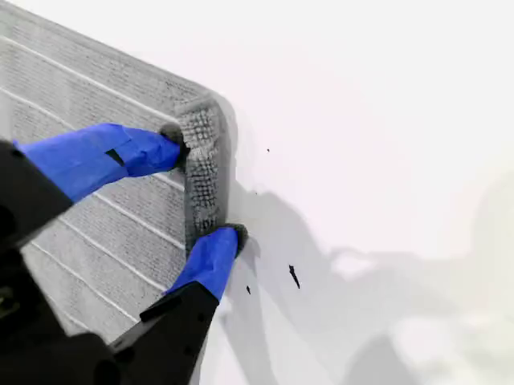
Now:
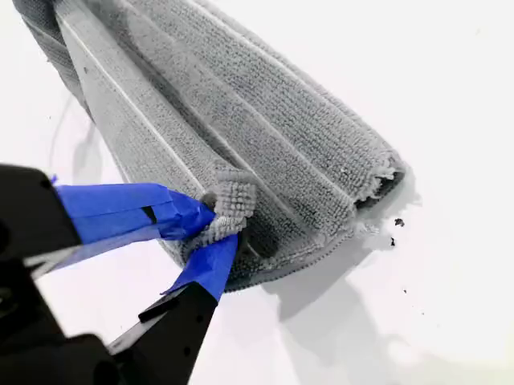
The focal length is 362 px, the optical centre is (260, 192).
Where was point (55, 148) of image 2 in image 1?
out of view
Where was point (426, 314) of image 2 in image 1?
out of view
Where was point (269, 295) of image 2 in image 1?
out of view
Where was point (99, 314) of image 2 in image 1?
out of view
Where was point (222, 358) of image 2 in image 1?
out of view
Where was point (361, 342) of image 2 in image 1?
out of view
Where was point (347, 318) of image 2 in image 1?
out of view
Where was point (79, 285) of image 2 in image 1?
out of view
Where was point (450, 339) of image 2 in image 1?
out of view
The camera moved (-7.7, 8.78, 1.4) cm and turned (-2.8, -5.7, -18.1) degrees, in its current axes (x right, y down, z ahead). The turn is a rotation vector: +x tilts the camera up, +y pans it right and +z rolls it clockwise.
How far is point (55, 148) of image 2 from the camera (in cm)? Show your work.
Match in image 1: out of view, so can't triangulate
Depth by eye ≈ 32.2 cm
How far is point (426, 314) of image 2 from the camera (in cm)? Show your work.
Match in image 1: out of view, so can't triangulate
Depth by eye ≈ 14.6 cm
